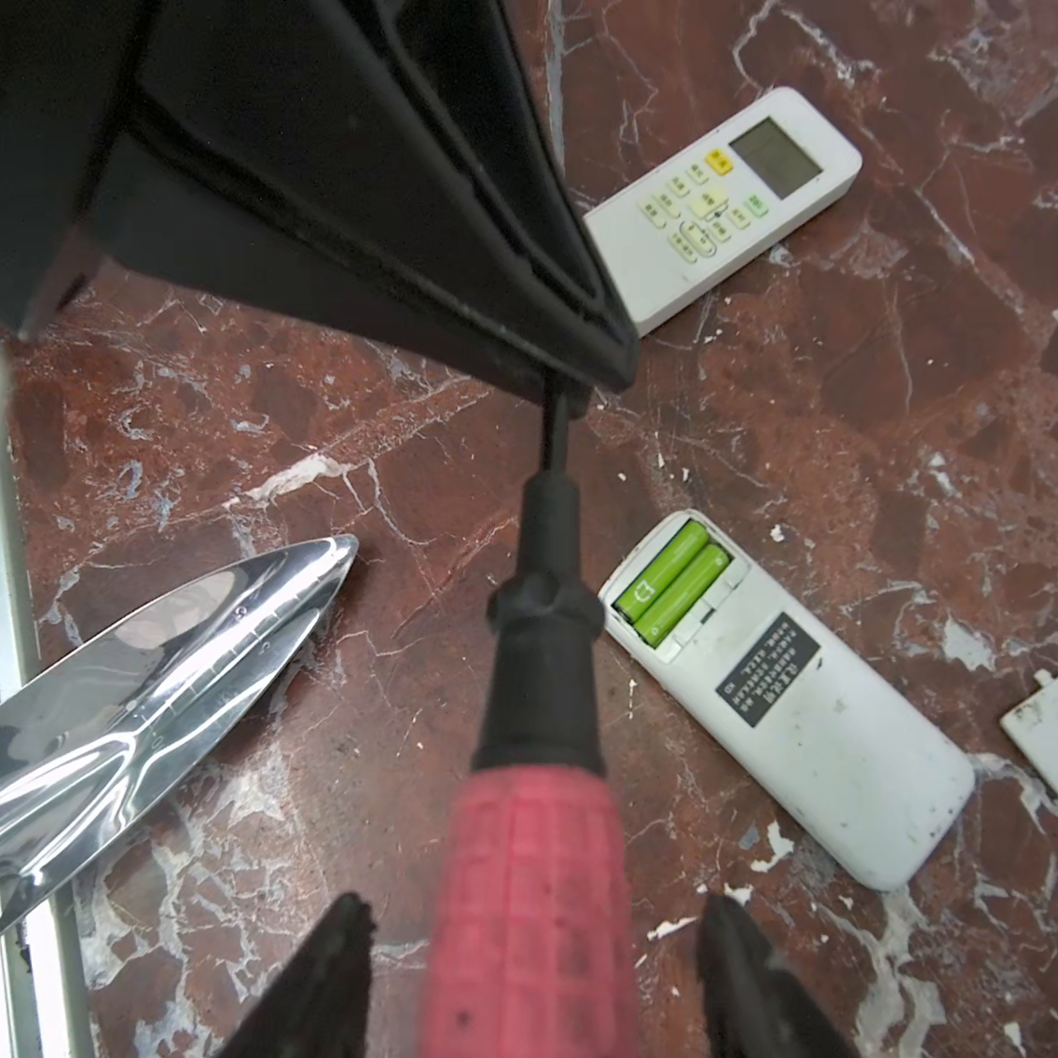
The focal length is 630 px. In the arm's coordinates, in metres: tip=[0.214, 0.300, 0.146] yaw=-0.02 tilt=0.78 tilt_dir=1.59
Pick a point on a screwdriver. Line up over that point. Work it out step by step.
Screwdriver: at (528, 1015)
Going straight down, the gripper lands at: (519, 924)
Error right in the picture ~ 0.002 m
Error up in the picture ~ 0.001 m
Picture right, in the arm's axes = (cos(yaw), sin(yaw)) = (cos(-0.02), sin(-0.02)) = (1.000, -0.020)
Picture up, in the arm's axes = (-sin(yaw), cos(yaw)) = (0.020, 1.000)
Move = error right * picture right + error up * picture up = 0.002 * (1.000, -0.020) + 0.001 * (0.020, 1.000) = (0.002, 0.001) m
Target = tip + move = (0.214, 0.300) + (0.002, 0.001) = (0.216, 0.301) m
Distance to move = sqrt(0.002**2 + 0.001**2) = 0.002 m
Lined up before moving (within 0.02 m)? 0.002 < 0.02, so yes
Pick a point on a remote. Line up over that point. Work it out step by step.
Remote: at (751, 180)
Going straight down, the gripper lands at: (519, 924)
Error right in the picture ~ 0.097 m
Error up in the picture ~ 0.251 m
Picture right, in the arm's axes = (cos(yaw), sin(yaw)) = (cos(-0.02), sin(-0.02)) = (1.000, -0.020)
Picture up, in the arm's axes = (-sin(yaw), cos(yaw)) = (0.020, 1.000)
Move = error right * picture right + error up * picture up = 0.097 * (1.000, -0.020) + 0.251 * (0.020, 1.000) = (0.102, 0.249) m
Target = tip + move = (0.214, 0.300) + (0.102, 0.249) = (0.316, 0.549) m
Distance to move = sqrt(0.102**2 + 0.249**2) = 0.269 m
Lined up before moving (within 0.02 m)? 0.269 >= 0.02, so no
